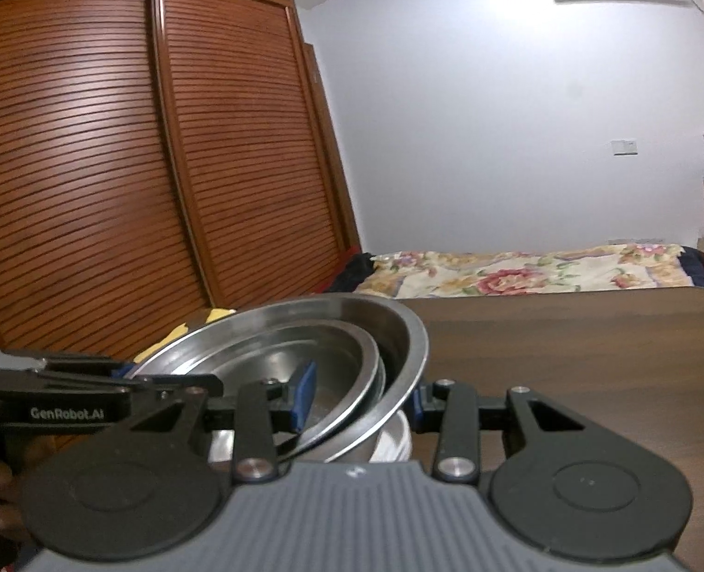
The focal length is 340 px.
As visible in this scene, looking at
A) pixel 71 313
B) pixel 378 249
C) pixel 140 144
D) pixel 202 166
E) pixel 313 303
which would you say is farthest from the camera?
pixel 378 249

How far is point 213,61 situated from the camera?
0.90 metres

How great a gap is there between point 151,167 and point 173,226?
0.602ft

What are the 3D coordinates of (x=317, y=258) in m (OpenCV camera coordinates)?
(-0.137, -0.108, 1.365)

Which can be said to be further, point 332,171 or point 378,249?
point 378,249

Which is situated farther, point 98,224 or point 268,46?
point 268,46

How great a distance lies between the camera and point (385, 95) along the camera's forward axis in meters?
2.03

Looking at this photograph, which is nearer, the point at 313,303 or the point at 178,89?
the point at 313,303

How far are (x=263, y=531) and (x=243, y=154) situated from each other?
115.7 centimetres

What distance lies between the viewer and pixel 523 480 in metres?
0.05

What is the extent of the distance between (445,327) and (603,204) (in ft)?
6.06

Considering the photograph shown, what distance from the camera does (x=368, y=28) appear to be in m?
1.88

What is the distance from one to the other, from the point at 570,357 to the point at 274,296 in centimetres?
100.9

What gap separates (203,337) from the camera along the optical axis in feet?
0.62

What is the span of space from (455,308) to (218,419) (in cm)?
39.4

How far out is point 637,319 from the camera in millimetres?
279

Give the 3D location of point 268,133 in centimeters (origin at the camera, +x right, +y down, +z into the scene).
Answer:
(-30.2, -54.8, 113.2)

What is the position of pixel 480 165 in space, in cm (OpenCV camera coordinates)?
(77.4, -73.5, 189.5)

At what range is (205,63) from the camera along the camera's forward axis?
873 mm

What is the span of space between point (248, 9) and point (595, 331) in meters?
1.49

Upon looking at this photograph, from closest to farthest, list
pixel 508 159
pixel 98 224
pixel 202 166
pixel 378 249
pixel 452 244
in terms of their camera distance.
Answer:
pixel 98 224 < pixel 202 166 < pixel 508 159 < pixel 452 244 < pixel 378 249

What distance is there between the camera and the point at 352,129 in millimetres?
2253

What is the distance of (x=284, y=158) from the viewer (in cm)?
120.7
